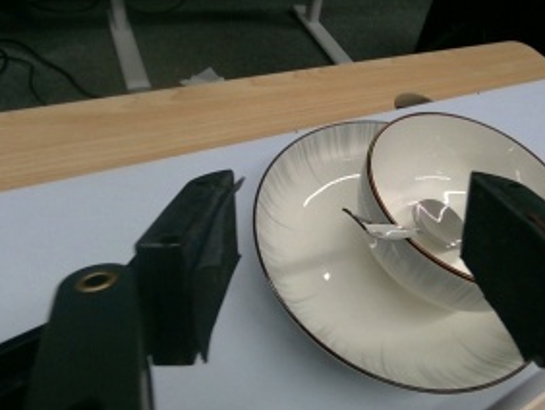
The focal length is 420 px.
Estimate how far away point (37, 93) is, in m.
1.242
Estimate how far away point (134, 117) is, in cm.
33.7
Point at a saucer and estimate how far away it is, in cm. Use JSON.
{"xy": [426, 349], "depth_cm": 22.2}
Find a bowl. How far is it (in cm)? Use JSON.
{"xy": [431, 147], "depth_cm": 25.4}
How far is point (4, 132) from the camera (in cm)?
30.3
